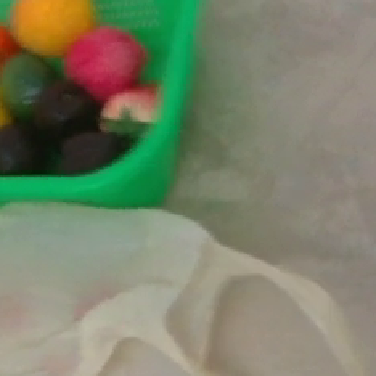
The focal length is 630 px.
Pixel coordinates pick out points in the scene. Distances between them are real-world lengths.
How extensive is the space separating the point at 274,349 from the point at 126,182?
13.7 cm

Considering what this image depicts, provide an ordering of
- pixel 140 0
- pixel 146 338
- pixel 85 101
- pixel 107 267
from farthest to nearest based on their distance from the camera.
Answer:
pixel 140 0 → pixel 85 101 → pixel 107 267 → pixel 146 338

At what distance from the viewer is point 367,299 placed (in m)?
0.411

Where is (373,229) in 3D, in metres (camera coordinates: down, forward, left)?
(0.025, 0.436, -0.118)

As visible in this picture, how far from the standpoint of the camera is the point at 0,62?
1.896 ft

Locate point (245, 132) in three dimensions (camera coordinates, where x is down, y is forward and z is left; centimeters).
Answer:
(-4.4, 50.9, -4.4)

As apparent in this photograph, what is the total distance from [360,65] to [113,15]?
22.6 centimetres

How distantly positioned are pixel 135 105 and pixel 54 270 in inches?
5.53

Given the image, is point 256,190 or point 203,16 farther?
point 203,16

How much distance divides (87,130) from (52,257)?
0.108 m

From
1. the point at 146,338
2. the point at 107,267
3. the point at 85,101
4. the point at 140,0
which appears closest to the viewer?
the point at 146,338

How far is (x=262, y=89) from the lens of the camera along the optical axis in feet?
1.731

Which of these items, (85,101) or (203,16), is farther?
(203,16)

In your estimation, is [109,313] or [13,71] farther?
[13,71]

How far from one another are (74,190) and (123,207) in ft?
0.156

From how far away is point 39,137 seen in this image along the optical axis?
513 millimetres

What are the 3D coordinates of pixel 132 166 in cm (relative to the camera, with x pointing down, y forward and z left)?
(-1.4, 40.0, 3.5)

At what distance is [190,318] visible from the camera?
1.336 feet

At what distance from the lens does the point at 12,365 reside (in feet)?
1.492

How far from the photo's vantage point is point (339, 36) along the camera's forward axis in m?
0.533

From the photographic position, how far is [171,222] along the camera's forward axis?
0.412m

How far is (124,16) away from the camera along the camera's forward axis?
0.582m

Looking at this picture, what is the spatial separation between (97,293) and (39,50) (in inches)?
8.81
